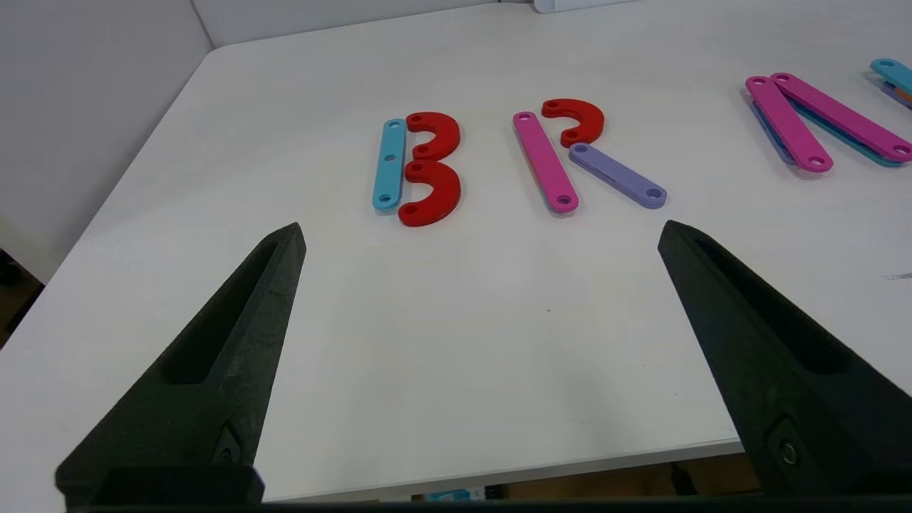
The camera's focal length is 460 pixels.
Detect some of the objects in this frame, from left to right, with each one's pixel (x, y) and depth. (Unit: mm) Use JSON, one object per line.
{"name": "light blue plastic strip", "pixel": [387, 189], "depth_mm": 344}
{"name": "red curved plastic piece", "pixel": [445, 195], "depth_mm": 337}
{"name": "red curved plastic piece", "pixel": [445, 129], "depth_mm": 394}
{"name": "pink plastic strip", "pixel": [558, 192], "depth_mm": 318}
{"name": "red curved plastic piece", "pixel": [591, 120], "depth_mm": 377}
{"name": "purple plastic strip", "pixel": [642, 190], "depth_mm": 313}
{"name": "pink plastic strip", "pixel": [807, 152], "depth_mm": 310}
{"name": "pink plastic strip", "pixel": [888, 144], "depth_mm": 306}

